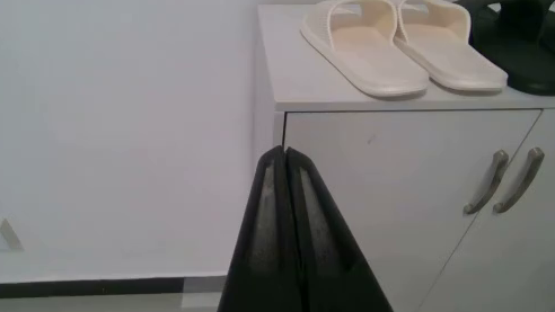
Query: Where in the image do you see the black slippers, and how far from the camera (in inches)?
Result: <544, 36>, 14.5 in
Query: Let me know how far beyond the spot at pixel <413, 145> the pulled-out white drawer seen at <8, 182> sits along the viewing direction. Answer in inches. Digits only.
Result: not in frame
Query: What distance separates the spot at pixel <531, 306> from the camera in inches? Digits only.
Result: 21.6
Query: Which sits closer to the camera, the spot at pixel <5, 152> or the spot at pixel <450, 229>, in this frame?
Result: spot at pixel <450, 229>
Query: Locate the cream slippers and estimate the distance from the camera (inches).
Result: <403, 43>, 13.5 in
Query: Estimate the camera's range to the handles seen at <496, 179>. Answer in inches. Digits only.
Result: 13.7
